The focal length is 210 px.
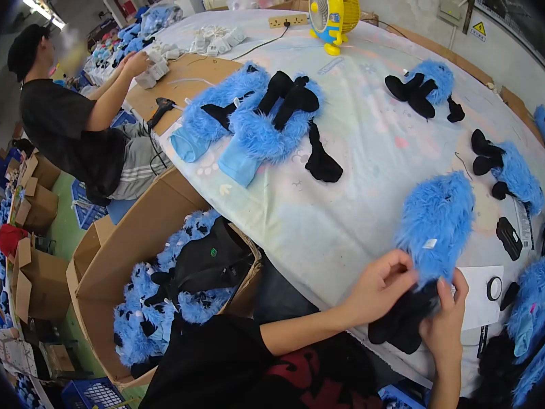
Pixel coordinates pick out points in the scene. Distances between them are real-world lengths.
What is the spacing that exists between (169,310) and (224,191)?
15.81 inches

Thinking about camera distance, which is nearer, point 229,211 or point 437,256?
point 437,256

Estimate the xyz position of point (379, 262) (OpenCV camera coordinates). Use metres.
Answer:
(0.129, 0.071, 0.223)

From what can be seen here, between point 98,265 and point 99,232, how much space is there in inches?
19.72

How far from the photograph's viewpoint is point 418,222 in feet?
0.687

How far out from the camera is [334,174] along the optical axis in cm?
36.0

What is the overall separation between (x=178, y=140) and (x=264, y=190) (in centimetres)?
24.3

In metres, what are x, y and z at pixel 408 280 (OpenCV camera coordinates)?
(0.157, 0.088, 0.194)

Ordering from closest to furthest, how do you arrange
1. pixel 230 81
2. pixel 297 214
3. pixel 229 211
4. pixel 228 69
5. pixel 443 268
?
1. pixel 443 268
2. pixel 297 214
3. pixel 229 211
4. pixel 230 81
5. pixel 228 69

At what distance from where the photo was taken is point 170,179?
1.881 feet

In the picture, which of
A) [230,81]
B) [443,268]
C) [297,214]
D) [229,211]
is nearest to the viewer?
[443,268]

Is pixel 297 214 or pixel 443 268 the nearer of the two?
pixel 443 268

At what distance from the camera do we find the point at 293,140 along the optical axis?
389 mm

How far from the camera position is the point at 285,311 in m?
0.425

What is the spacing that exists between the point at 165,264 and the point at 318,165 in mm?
636

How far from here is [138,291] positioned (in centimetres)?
57.0

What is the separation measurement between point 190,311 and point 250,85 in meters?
0.571

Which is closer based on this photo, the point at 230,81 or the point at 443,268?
the point at 443,268

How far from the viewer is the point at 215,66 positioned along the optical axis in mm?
583

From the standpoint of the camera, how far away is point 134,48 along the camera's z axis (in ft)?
3.104

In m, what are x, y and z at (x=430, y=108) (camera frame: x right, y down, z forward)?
(0.378, -0.228, 0.356)

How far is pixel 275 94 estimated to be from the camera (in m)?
0.357

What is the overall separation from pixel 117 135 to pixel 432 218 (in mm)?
942
